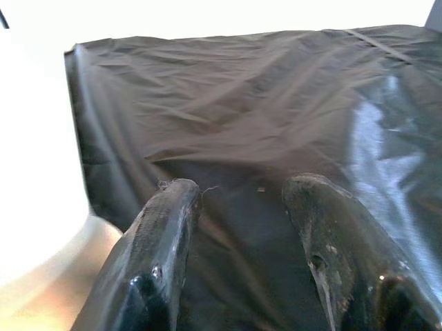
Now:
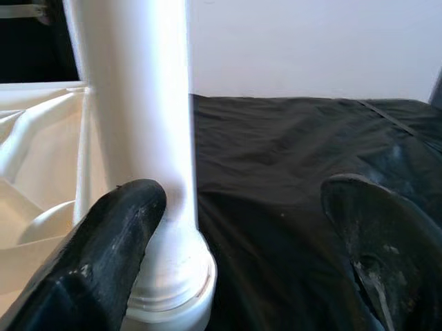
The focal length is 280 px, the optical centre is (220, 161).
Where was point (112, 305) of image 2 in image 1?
on the gripper
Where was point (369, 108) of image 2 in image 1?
[358, 37]
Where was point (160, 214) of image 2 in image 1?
on the gripper
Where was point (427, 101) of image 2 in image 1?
[423, 25]
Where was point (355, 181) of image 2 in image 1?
on the gripper
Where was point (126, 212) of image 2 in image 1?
on the gripper
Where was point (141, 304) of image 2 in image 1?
out of view
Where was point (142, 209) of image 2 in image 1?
on the gripper
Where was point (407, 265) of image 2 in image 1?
on the gripper
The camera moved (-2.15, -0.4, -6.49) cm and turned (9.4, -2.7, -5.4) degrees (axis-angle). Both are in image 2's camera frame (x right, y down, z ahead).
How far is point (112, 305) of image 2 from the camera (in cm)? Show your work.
Same point in image 1: it moves with the camera, so can't triangulate
Depth by eye ≈ 6.2 cm
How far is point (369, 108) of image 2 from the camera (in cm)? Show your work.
Same point in image 1: (358, 37)
Lens distortion: small
Without the rotation = (358, 37) rotated by (-9.4, 2.7, 5.4) degrees = (376, 100)
Shift in y = 100 − 108 = -8 px, too small to triangulate
Depth by eye ≈ 60.8 cm
